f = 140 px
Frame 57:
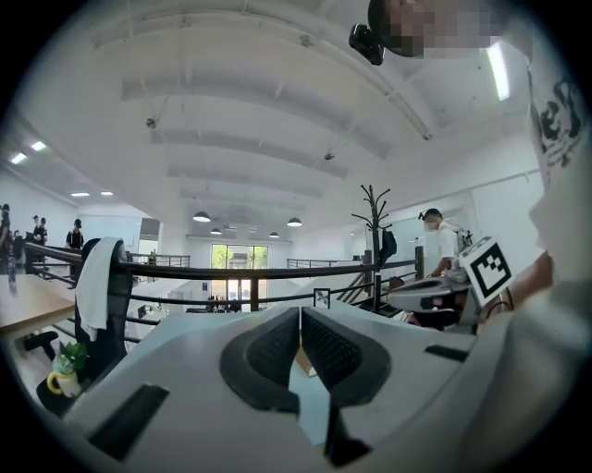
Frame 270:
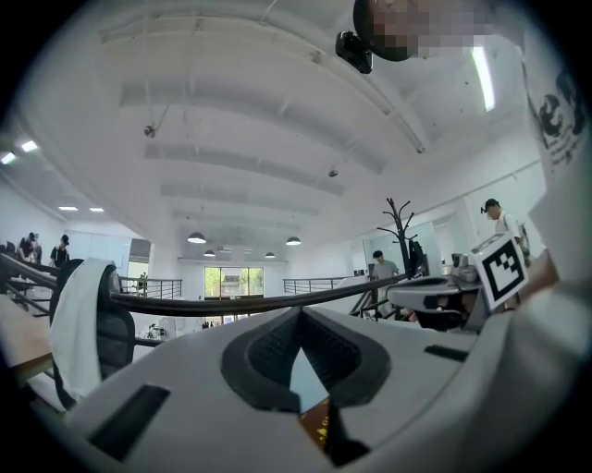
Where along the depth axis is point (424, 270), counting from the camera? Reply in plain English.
That's 2.1 metres.

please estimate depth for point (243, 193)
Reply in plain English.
That's 4.1 metres.

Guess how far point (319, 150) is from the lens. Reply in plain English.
2.8 metres, roughly.

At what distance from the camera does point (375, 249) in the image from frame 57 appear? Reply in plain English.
Point (375, 249) in the image from frame 57 sits about 1.1 metres away.

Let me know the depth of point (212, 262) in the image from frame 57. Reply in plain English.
Approximately 6.2 metres.

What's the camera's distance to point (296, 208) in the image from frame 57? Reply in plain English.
6.1 metres or so.

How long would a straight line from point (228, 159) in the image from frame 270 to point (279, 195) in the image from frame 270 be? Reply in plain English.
Best guess: 1.9 metres.

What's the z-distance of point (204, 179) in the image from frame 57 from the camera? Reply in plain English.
Its depth is about 3.7 metres.

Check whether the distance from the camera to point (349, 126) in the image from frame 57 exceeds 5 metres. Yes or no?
No

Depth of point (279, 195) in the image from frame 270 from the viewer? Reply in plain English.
Close to 4.3 metres.

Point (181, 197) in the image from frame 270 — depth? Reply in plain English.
It's roughly 3.5 metres from the lens.

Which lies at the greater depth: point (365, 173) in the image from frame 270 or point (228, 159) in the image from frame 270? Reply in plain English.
Point (365, 173) in the image from frame 270.

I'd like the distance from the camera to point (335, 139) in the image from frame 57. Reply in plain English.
Estimated at 2.8 metres.

